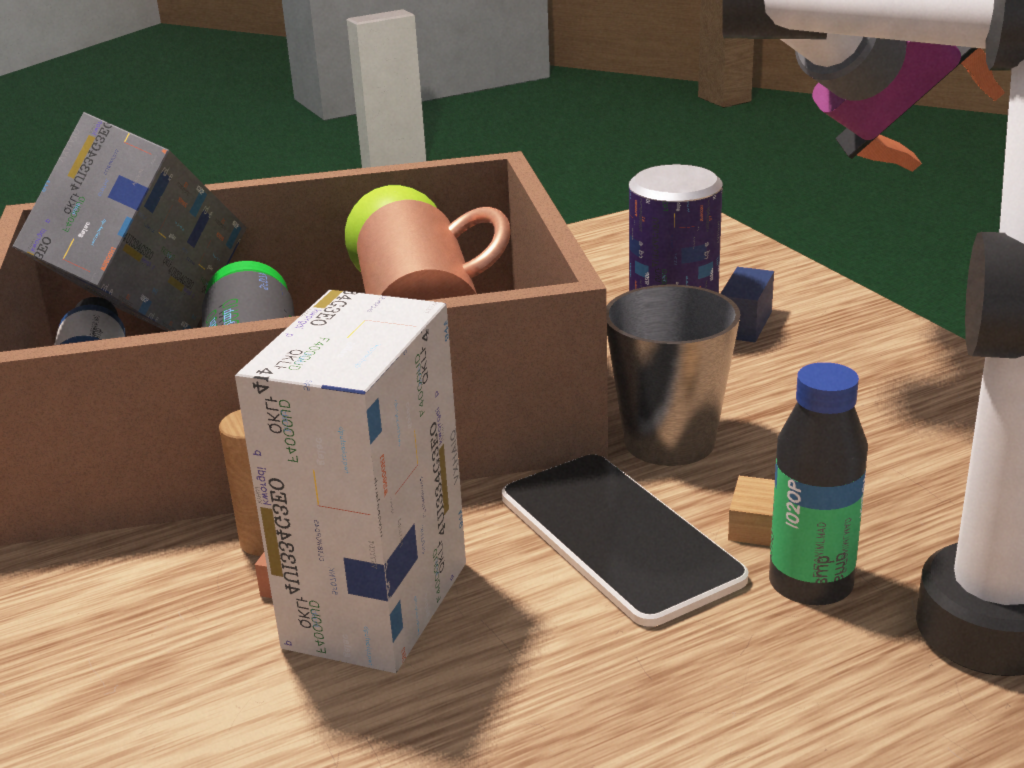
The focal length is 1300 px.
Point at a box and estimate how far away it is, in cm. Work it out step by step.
Location: (356, 475)
Edges: (337, 291), (365, 666)
Apparent size = √((365 − 337)² + (666 − 291)²) = 376 px
Physical size ≈ 19.2 cm
Depth = focal length × physical size ÷ apparent size = 1300 × 19.2 ÷ 376 = 66.4 cm
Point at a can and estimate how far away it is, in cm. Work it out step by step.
Location: (675, 227)
Edges: (629, 227), (720, 229)
Apparent size = √((720 − 629)² + (229 − 227)²) = 91 px
Physical size ≈ 6.4 cm
Depth = focal length × physical size ÷ apparent size = 1300 × 6.4 ÷ 91 = 91.4 cm
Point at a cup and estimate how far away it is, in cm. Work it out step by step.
Location: (671, 373)
Edges: (673, 285), (673, 465)
Apparent size = 465 − 285 = 180 px
Physical size ≈ 11.6 cm
Depth = focal length × physical size ÷ apparent size = 1300 × 11.6 ÷ 180 = 83.8 cm
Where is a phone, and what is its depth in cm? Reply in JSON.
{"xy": [625, 540], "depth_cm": 74.0}
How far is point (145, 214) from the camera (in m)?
0.804
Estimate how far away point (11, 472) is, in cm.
75.6
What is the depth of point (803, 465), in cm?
65.7
